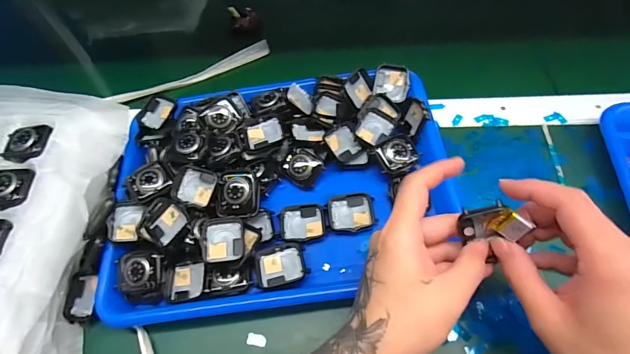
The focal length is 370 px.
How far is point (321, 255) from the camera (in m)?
0.350
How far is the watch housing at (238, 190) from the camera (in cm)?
35.8
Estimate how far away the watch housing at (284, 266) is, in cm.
33.6
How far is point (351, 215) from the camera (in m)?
0.356
